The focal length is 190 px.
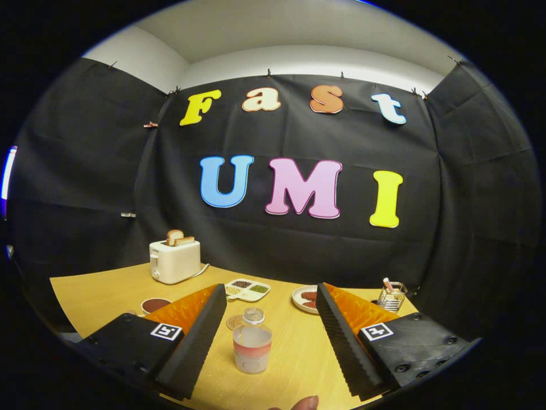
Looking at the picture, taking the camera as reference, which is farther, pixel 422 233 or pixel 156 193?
pixel 156 193

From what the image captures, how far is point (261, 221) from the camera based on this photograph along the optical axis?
2.985ft

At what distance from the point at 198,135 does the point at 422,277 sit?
1.630 m

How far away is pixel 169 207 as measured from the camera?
3.514ft

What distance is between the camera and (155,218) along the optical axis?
3.612ft

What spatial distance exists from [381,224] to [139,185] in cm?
158.1

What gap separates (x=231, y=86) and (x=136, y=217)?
51.92 inches

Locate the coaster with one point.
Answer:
(234, 323)

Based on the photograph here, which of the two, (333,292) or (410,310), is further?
(410,310)

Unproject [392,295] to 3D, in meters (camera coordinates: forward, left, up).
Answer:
(0.417, -0.365, -0.313)

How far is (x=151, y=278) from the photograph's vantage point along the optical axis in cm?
60.0

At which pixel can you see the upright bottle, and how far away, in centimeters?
[252,348], 17.6 centimeters

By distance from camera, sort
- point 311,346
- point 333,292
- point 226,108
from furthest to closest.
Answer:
point 226,108
point 311,346
point 333,292

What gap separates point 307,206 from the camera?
0.863 metres

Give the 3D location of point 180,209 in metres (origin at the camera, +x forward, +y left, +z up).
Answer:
(1.044, 0.569, -0.029)

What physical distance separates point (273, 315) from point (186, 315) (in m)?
0.404

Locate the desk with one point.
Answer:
[94, 291]

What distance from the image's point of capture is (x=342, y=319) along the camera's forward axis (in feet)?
0.258

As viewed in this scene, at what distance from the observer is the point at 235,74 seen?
107.4 cm

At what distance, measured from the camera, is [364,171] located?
31.95 inches
